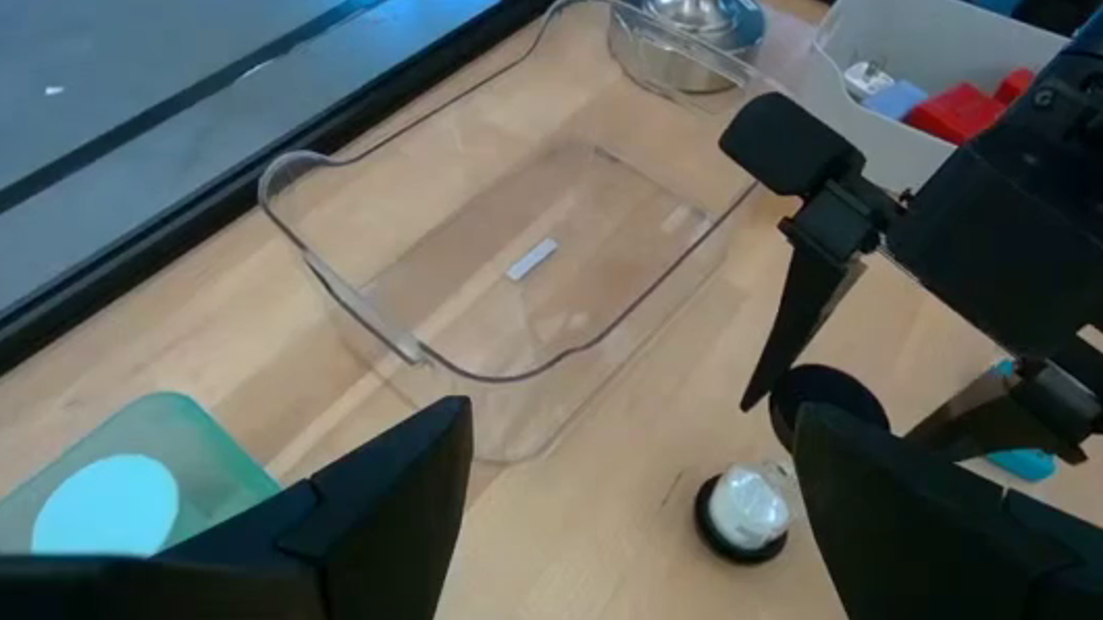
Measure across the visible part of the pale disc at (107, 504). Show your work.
True span ≈ 4.3 cm
Edges: (44, 504), (177, 504)
Apparent span = 177 - 44 = 133 px
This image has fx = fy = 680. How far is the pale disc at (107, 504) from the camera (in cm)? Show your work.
Depth = focal length × true span / apparent span = 680 × 4.3 / 133 = 22.0 cm
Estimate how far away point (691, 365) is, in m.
0.391
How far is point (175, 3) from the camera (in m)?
2.012
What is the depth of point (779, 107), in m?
0.231
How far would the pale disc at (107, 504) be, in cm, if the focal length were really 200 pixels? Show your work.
Depth = focal length × true span / apparent span = 200 × 4.3 / 133 = 6.5 cm
